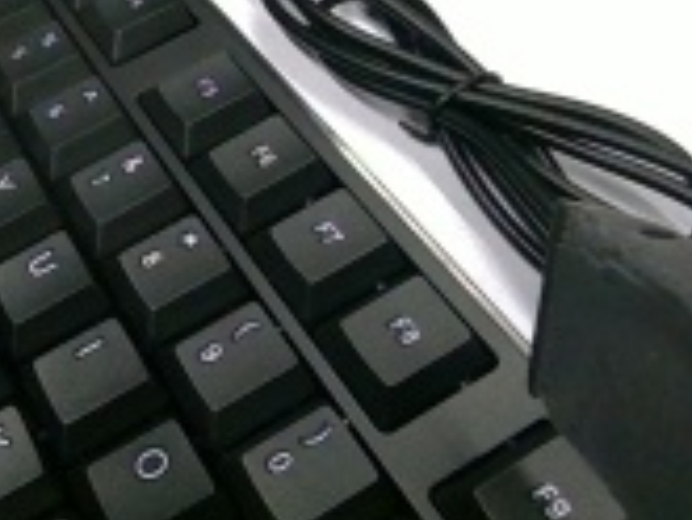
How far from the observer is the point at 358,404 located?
0.431ft

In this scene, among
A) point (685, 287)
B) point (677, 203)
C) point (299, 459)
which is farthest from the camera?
point (677, 203)

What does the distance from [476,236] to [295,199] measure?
0.04m

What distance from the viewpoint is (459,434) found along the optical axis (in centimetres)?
12.8

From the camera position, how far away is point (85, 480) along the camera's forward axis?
12.2 centimetres

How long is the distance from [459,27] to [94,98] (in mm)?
81

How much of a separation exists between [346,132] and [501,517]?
8.7 cm

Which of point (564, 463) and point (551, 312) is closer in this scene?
point (551, 312)

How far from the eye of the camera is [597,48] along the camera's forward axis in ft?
0.64

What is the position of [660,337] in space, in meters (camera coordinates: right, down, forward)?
(0.025, 0.006, 0.084)

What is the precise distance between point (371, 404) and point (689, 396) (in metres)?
0.06

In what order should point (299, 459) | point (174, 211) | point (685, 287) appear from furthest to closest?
point (174, 211)
point (299, 459)
point (685, 287)

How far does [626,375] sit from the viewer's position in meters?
0.09

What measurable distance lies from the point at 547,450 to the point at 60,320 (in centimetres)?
7.0

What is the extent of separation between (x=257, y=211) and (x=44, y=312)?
0.122 ft

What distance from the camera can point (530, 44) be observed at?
195 millimetres

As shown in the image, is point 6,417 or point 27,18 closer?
point 6,417

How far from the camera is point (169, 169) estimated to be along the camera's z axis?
153 mm

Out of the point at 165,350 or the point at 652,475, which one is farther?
the point at 165,350

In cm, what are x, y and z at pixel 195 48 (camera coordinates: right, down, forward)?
(-2.9, -4.0, 17.0)

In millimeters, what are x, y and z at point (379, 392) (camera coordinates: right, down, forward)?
(4, 18, 129)

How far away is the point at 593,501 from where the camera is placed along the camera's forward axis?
121mm

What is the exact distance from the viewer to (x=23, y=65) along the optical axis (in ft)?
0.54
